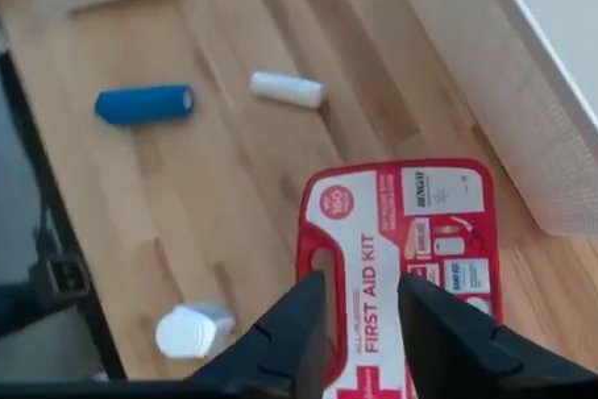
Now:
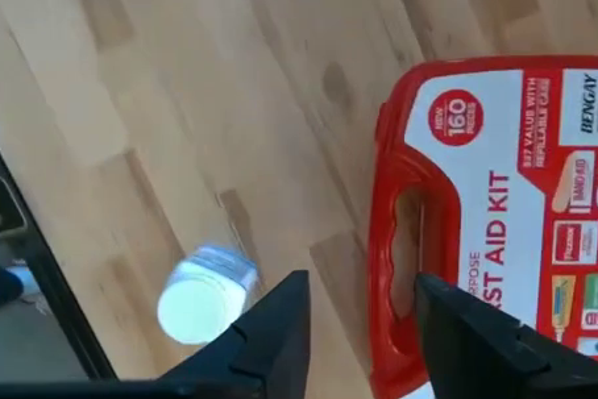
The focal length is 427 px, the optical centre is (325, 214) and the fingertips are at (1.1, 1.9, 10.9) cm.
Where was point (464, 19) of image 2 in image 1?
[370, 142]
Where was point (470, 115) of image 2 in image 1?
[345, 200]
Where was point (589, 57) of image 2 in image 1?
[418, 159]
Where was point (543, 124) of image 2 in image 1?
[392, 202]
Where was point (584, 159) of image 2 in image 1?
[422, 223]
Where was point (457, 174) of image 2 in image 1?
[340, 237]
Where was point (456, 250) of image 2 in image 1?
[343, 288]
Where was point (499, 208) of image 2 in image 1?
[369, 258]
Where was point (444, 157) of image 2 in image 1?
[331, 227]
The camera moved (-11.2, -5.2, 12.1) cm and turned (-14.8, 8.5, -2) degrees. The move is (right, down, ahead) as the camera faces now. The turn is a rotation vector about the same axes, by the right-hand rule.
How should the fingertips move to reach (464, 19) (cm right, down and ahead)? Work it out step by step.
Same point in image 1: (370, 142)
Lens distortion: small
With the camera's turn undone = (370, 142) rotated by (14.8, -8.5, 2) degrees = (312, 22)
Disparity in x = 312 - 464 = -152 px
Pixels from centre = 312 - 325 = -13 px
Depth = (focal length × move right - pixels from centre × move ahead) / disparity = (427 × (-11.2) - (-13) × 12.1) / (-152) = (-4782.4 - (-157.3)) / (-152) = -4625.1 / (-152) = 30.4 cm
Right of the camera ≈ 10.0 cm
Down from the camera ≈ -14.0 cm
From the fingertips = (right, down, depth) - fingertips = (10.0, -14.0, 30.4) - (1.1, 1.9, 10.9) = (8.9, -15.9, 19.5) cm
Is that point where the fingertips would close? no
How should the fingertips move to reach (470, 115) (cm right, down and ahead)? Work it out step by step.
Same point in image 1: (345, 200)
Lens distortion: small
With the camera's turn undone = (345, 200) rotated by (14.8, -8.5, 2) degrees = (283, 85)
Disparity in x = 283 - 470 = -187 px
Pixels from centre = 283 - 325 = -42 px
Depth = (focal length × move right - pixels from centre × move ahead) / disparity = (427 × (-11.2) - (-42) × 12.1) / (-187) = (-4782.4 - (-508.2)) / (-187) = -4274.2 / (-187) = 22.9 cm
Right of the camera = (x - centre x) × depth / focal length = (470 - 325) × 22.9 / 427 = 7.8 cm
Down from the camera = (y - centre y) × depth / focal length = (115 - 214) × 22.9 / 427 = -5.3 cm
From the fingertips = (right, down, depth) - fingertips = (7.8, -5.3, 22.9) - (1.1, 1.9, 10.9) = (6.7, -7.2, 12.0) cm
Is that point where the fingertips would close? no
